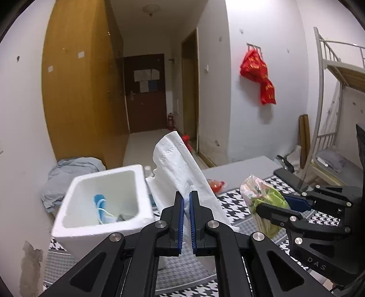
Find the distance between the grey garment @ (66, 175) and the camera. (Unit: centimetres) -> 96.7 cm
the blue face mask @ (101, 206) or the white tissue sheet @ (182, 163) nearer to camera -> the white tissue sheet
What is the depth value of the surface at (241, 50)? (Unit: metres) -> 1.121 m
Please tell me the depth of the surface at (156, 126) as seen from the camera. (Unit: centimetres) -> 385.2 cm
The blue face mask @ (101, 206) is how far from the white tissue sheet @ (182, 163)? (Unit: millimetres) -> 234 mm
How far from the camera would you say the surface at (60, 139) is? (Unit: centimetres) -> 107.1 cm
